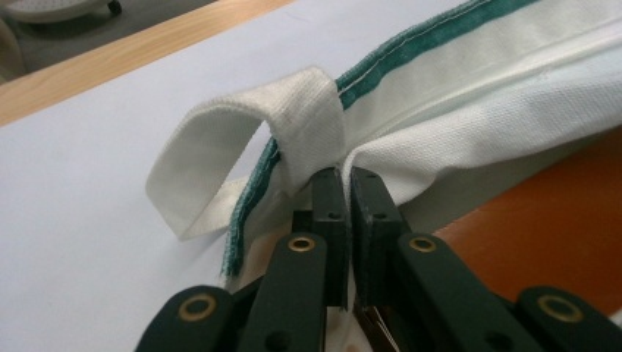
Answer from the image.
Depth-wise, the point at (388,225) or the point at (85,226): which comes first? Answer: the point at (388,225)
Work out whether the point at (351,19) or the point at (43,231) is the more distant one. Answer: the point at (351,19)
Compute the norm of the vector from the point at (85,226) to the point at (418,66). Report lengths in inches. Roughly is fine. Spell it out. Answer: eight inches
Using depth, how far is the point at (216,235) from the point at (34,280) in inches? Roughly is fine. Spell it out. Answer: four inches
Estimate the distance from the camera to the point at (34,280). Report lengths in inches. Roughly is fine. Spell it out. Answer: seven inches
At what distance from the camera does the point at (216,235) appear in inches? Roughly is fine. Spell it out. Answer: seven inches
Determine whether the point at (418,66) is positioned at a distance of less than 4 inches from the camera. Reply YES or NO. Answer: NO
